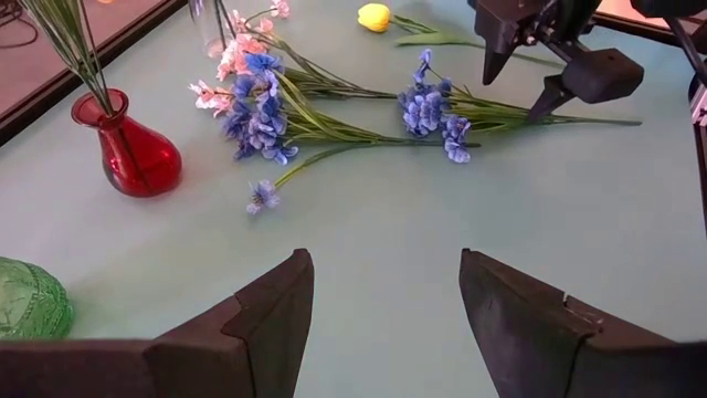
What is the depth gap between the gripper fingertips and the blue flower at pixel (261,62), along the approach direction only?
Approx. 26.6 centimetres.
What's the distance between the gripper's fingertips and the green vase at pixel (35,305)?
Approx. 28.3 centimetres.
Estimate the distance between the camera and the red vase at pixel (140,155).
Approx. 33.0 centimetres.
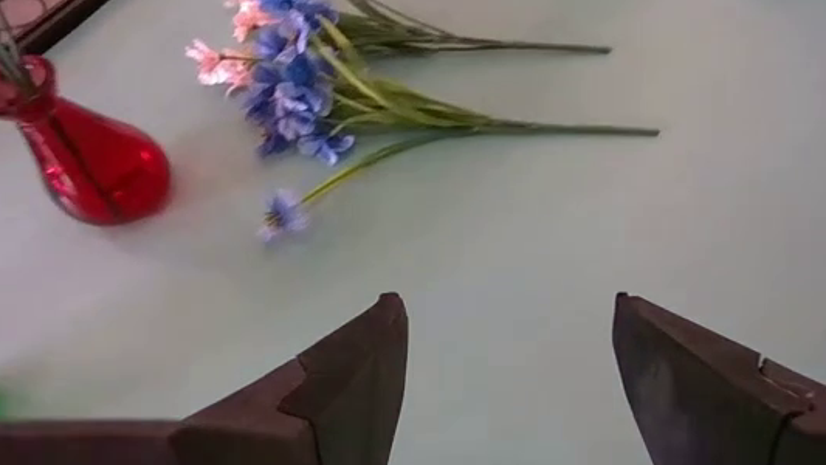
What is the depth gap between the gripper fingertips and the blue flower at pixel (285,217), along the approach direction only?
Approx. 18.7 centimetres.
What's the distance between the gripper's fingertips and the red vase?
Approx. 29.9 centimetres.
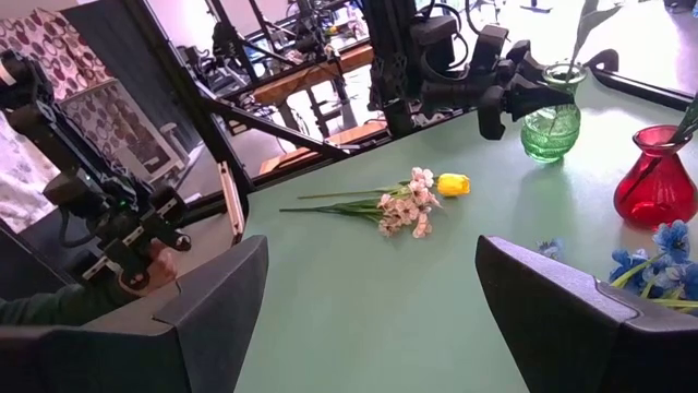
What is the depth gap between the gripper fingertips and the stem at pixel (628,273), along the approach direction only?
Approx. 13.6 centimetres.
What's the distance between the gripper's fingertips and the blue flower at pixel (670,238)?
Approx. 26.1 centimetres.
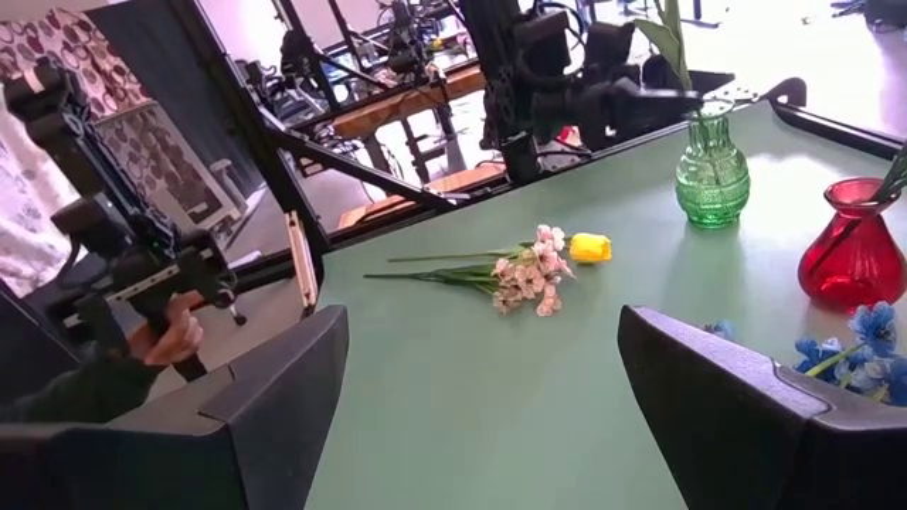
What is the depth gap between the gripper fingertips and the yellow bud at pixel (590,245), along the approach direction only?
Approx. 39.5 centimetres.
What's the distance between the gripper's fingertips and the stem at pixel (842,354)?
Approx. 26.8 centimetres.
